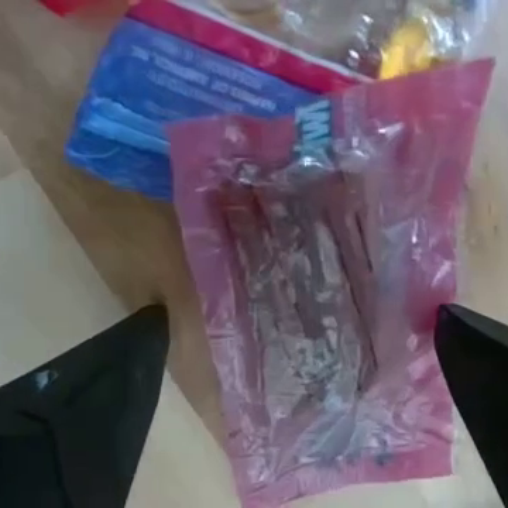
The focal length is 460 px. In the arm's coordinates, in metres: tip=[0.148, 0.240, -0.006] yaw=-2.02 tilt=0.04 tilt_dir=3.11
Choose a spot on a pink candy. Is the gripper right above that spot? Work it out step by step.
Pink candy: at (325, 280)
Where the gripper would land: (315, 330)
Error right in the image ~ 0.001 m
Error up in the image ~ 0.016 m
Image right, in the arm's axes = (cos(yaw), sin(yaw)) = (cos(-2.02), sin(-2.02)) = (-0.434, -0.901)
Image up, in the arm's axes = (-sin(yaw), cos(yaw)) = (0.901, -0.434)
Move = error right * image right + error up * image up = 0.001 * (-0.434, -0.901) + 0.016 * (0.901, -0.434) = (0.014, -0.008) m
Goal = tip + move = (0.148, 0.240) + (0.014, -0.008) = (0.162, 0.232) m
Distance to move = sqrt(0.014**2 + (-0.008)**2) = 0.016 m
Lined up (within 0.02 m)? 0.016 < 0.02, so yes
